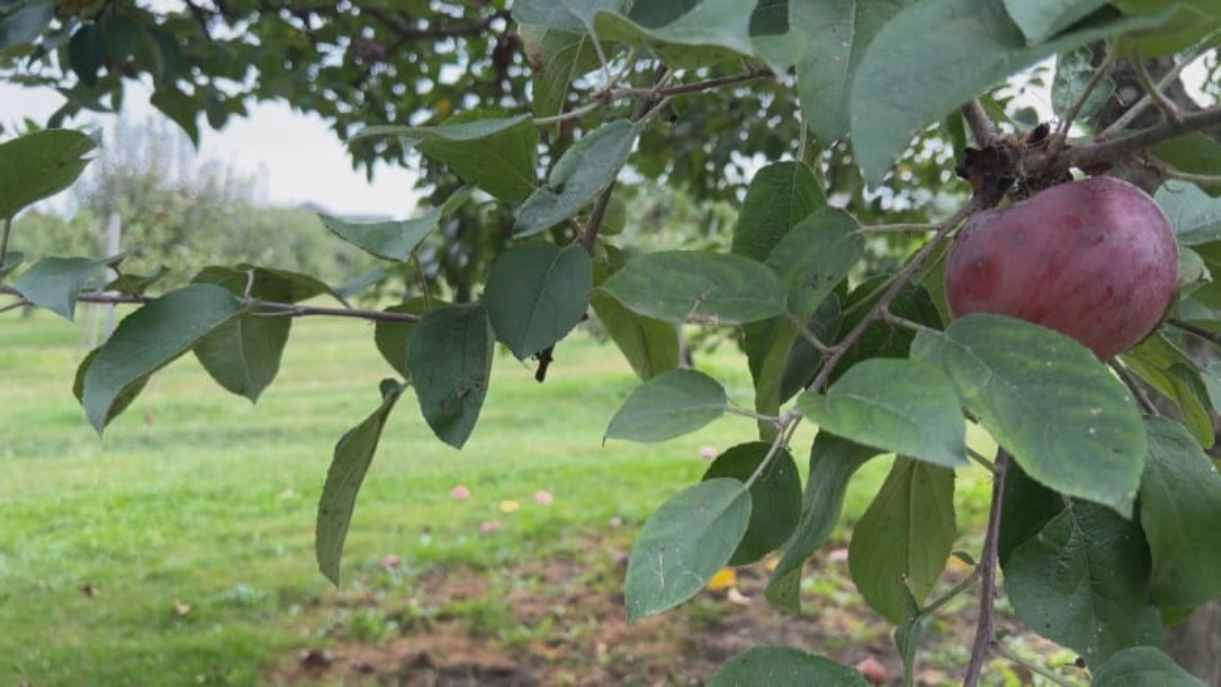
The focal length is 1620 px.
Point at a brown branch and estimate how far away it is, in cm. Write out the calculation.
Location: (889, 294)
Opposite edges: (808, 388), (976, 197)
Apparent size = sqrt((976 - 808)**2 + (388 - 197)**2) = 254 px
Real size ~ 8.5 cm
Distance = focal length * real size / apparent size = 1620 * 8.5 / 254 = 54.2 cm
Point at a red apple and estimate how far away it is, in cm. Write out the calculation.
Location: (1069, 263)
Opposite edges: (946, 263), (1177, 265)
Apparent size = sqrt((1177 - 946)**2 + (265 - 263)**2) = 231 px
Real size ~ 7.5 cm
Distance = focal length * real size / apparent size = 1620 * 7.5 / 231 = 52.6 cm
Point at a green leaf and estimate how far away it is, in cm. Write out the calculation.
Location: (1046, 406)
Opposite edges: (949, 327), (1137, 481)
Apparent size = sqrt((1137 - 949)**2 + (481 - 327)**2) = 243 px
Real size ~ 6.9 cm
Distance = focal length * real size / apparent size = 1620 * 6.9 / 243 = 46.0 cm
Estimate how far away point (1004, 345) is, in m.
0.483
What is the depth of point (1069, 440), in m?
0.447
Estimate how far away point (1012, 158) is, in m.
0.563
